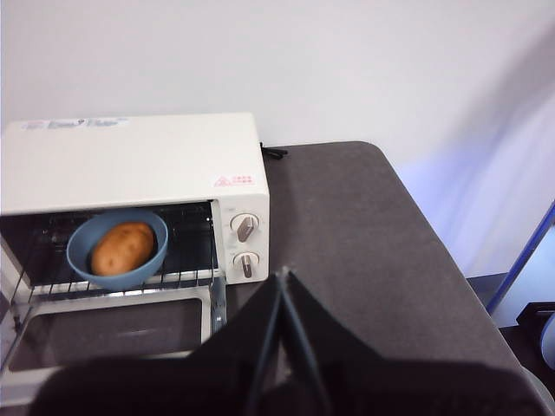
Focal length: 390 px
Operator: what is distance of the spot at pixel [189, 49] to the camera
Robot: I'd estimate 743 mm.
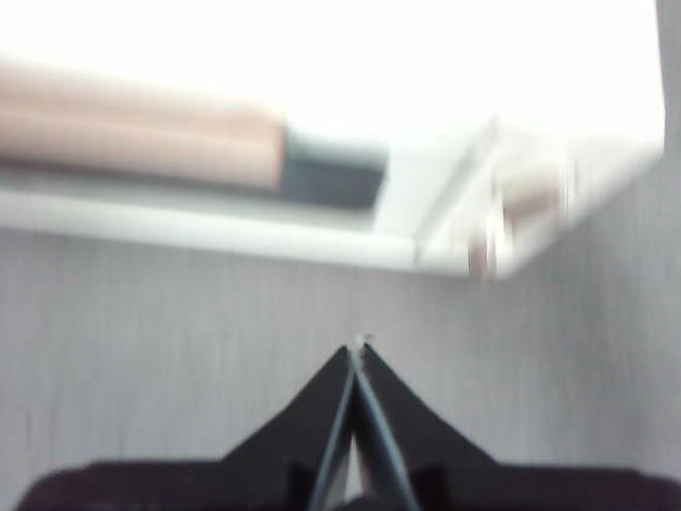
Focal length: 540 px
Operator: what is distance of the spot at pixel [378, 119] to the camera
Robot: I'd estimate 211 mm.
